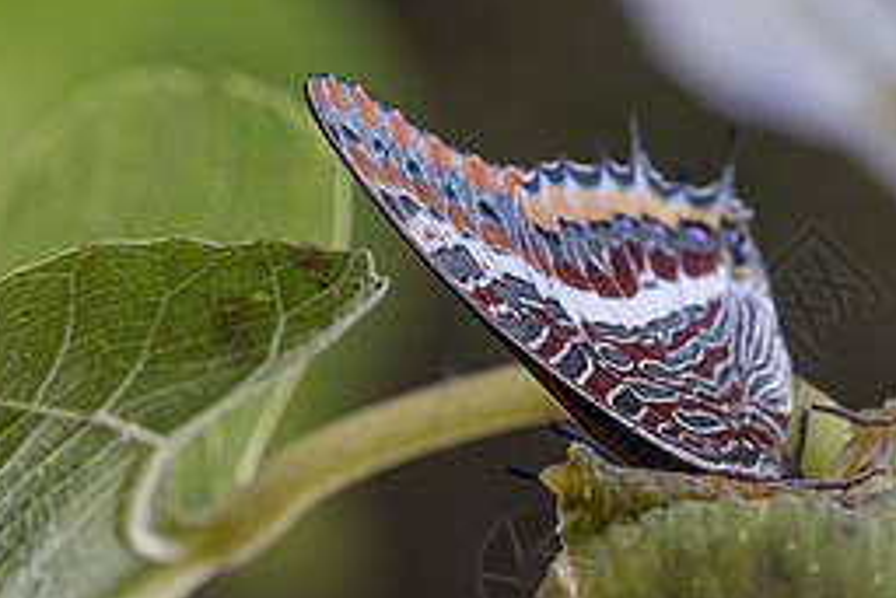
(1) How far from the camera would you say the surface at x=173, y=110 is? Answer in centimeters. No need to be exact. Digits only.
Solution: 33
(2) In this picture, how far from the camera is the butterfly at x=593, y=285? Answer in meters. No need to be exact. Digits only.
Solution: 0.28
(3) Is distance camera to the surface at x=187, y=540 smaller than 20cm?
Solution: no
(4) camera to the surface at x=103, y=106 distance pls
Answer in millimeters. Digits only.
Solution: 331
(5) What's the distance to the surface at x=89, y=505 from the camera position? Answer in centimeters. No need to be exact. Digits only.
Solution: 27
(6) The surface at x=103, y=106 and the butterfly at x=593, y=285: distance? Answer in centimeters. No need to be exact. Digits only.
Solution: 8
